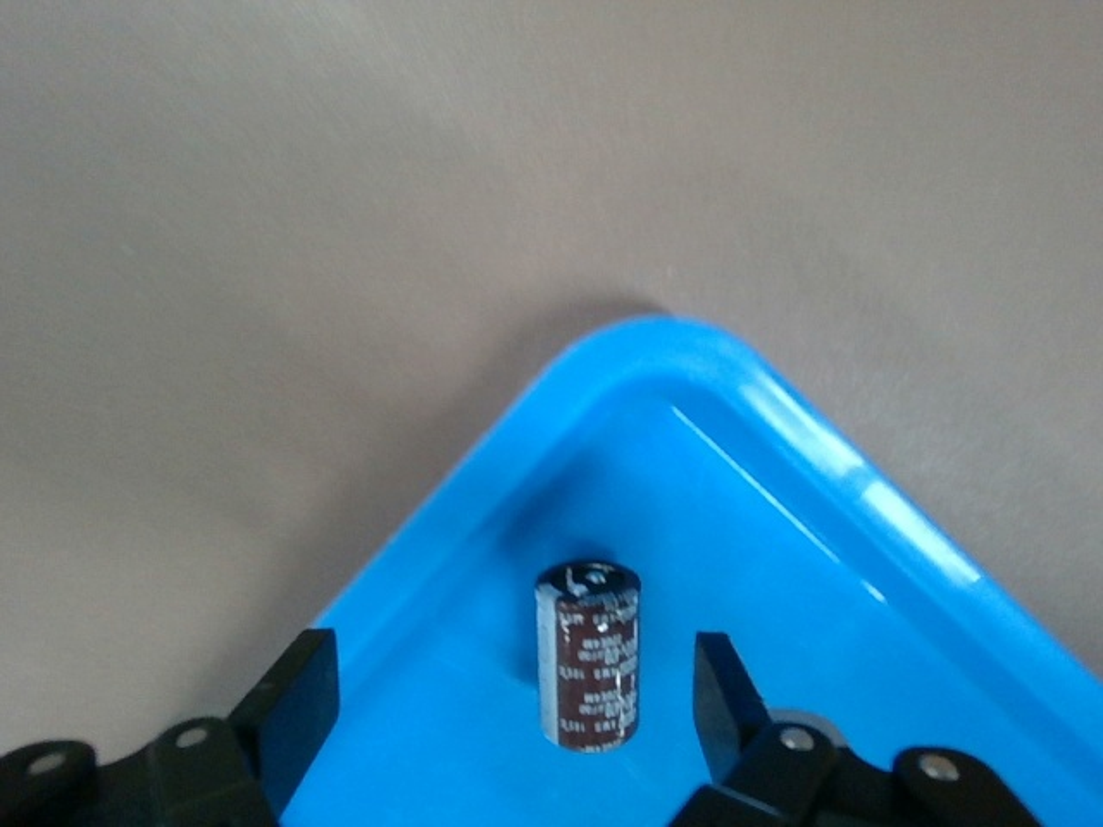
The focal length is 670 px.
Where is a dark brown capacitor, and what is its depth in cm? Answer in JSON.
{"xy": [592, 655], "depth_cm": 17.7}
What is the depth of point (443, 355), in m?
0.195
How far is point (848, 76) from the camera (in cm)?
17.6
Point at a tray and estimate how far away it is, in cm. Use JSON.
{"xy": [759, 414], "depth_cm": 16.4}
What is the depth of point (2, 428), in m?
0.203
